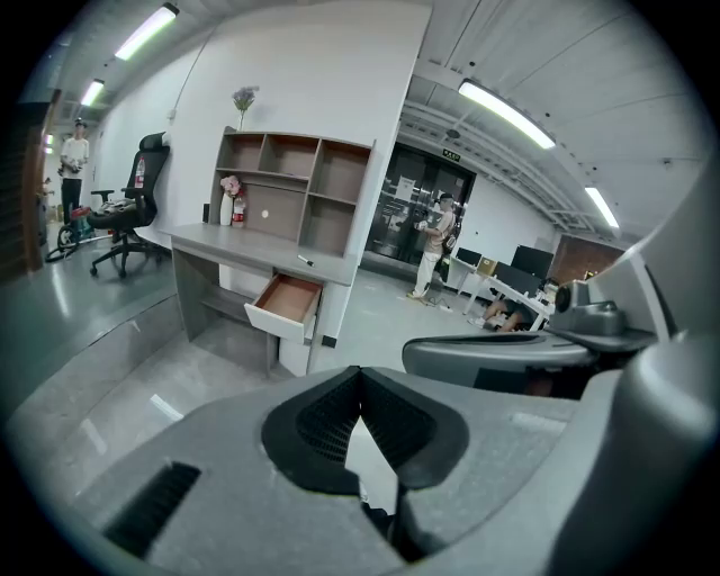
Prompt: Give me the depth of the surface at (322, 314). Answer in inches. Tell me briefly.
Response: The distance between the lens and the surface at (322, 314) is 27.8 in.

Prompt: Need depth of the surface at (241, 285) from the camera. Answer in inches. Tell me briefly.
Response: From where the picture was taken, the surface at (241, 285) is about 42.9 in away.

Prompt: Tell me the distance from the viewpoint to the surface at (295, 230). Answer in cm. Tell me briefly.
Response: The surface at (295, 230) has a depth from the camera of 94.2 cm.

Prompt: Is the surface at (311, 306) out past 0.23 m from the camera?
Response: Yes

